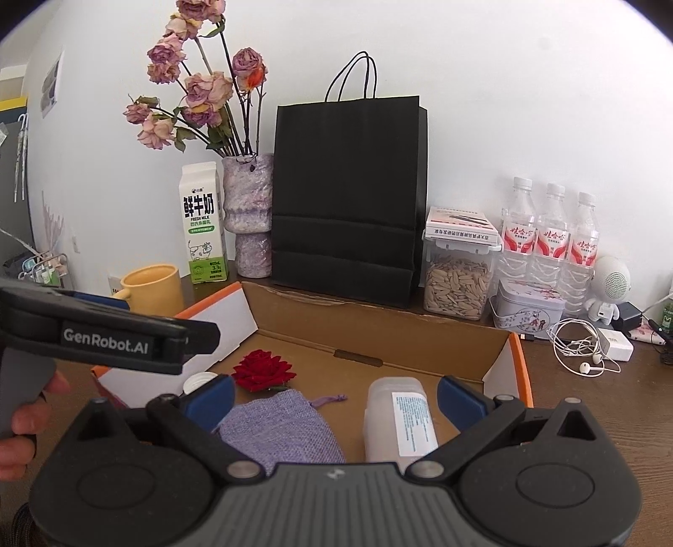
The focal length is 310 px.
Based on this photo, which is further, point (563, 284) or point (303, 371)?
point (563, 284)

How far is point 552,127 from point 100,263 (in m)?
1.581

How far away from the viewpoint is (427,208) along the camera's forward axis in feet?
1.708

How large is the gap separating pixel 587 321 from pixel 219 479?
23.30 inches

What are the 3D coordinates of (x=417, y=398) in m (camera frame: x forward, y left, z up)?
(0.203, -0.055, -0.065)

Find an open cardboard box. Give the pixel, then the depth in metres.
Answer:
(378, 332), 0.335 metres

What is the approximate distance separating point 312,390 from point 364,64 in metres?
0.545

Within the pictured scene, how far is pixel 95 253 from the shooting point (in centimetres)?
107.7

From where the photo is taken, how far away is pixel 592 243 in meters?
0.379

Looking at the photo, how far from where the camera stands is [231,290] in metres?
0.368

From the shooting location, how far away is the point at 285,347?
37.6cm

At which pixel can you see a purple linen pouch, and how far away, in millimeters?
[282,428], 241 millimeters

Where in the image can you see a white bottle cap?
(198,381)

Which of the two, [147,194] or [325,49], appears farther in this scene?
[147,194]

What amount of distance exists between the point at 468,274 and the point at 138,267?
41.20 inches

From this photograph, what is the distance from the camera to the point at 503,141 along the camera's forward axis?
423 millimetres

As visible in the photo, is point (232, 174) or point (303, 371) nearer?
point (303, 371)

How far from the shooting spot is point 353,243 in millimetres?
487

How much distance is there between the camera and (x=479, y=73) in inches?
15.23

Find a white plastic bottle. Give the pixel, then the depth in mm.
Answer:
(399, 420), 184 mm

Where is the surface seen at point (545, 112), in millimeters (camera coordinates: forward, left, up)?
(368, -353, 324)
